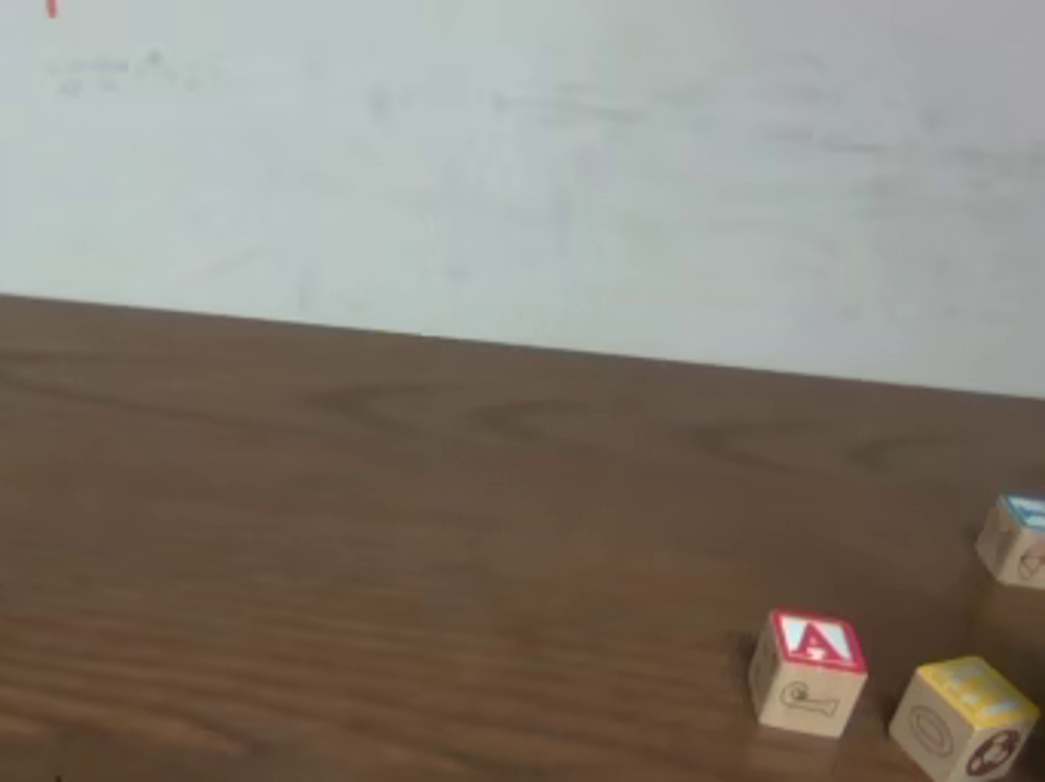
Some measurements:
Quick check: is the whitish block seen at (x=960, y=725) more than 20 millimetres wide?
A. No
B. Yes
Answer: B. Yes
From the whitish block seen at (x=960, y=725), is the white snail block seen at (x=1028, y=539) down or up in the frame?
A. up
B. down
Answer: A. up
